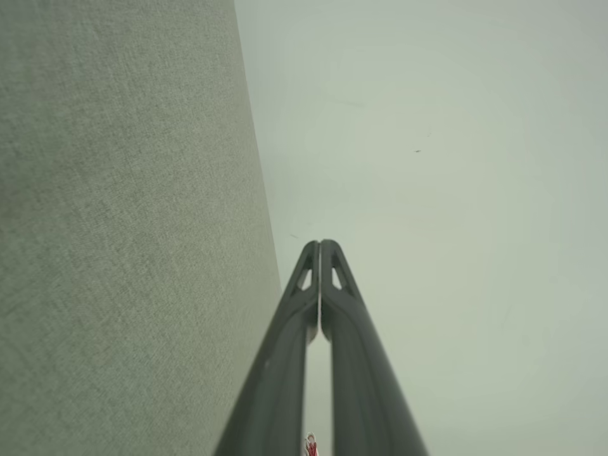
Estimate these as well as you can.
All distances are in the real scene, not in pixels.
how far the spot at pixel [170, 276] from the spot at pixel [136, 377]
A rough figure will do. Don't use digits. Sixty-eight millimetres.
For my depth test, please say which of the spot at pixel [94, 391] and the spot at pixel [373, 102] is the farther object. The spot at pixel [373, 102].
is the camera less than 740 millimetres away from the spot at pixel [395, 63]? Yes.
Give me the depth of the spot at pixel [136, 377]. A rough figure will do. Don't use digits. One hundred eighty-six millimetres.
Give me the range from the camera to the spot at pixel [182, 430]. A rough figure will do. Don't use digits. Two hundred twenty-eight millimetres.
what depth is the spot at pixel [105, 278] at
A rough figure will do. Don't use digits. One hundred sixty-eight millimetres.
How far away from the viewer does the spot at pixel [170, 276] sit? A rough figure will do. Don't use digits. Two hundred twenty-three millimetres.
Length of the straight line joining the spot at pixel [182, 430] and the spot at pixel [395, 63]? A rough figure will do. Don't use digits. Five hundred twenty-eight millimetres.
